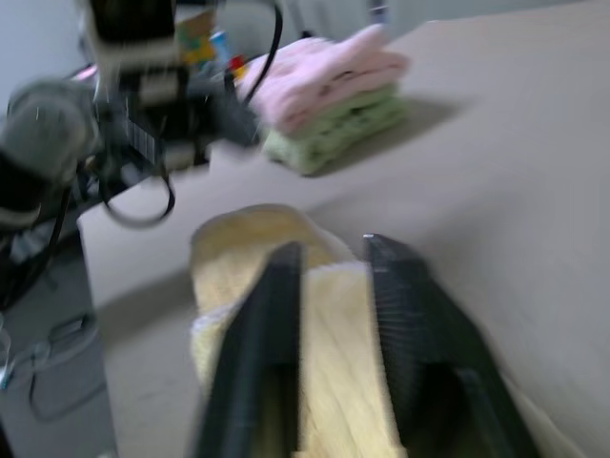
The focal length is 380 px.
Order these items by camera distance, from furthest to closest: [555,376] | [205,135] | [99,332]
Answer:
1. [99,332]
2. [205,135]
3. [555,376]

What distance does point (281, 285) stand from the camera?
74 millimetres

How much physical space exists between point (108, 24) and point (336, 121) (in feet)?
0.763

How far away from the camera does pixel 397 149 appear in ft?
1.250

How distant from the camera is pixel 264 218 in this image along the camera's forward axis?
288 mm

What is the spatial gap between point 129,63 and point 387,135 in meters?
0.282

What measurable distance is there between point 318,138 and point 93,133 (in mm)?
201

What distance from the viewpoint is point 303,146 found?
0.375 metres

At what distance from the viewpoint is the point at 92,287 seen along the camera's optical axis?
1.228 feet

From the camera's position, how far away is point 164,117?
0.712ft

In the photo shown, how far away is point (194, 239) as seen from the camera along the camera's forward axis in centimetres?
30.8

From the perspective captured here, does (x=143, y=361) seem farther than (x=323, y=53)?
No

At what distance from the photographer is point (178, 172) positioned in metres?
0.241

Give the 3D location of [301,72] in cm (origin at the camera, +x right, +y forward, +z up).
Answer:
(0.0, 36.8, 15.3)

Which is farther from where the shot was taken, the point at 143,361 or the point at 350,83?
the point at 350,83

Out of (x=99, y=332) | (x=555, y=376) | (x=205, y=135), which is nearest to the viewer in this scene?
(x=555, y=376)

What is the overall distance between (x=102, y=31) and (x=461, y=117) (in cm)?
32.8

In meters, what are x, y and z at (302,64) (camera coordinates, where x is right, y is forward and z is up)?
(0.001, 0.385, 0.168)

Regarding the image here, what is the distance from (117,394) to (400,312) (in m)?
0.249

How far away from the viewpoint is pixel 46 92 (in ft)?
0.817

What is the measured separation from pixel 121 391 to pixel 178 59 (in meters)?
0.216

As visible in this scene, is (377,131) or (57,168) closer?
(57,168)

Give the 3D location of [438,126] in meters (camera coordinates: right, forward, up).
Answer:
(0.142, 0.387, 0.105)
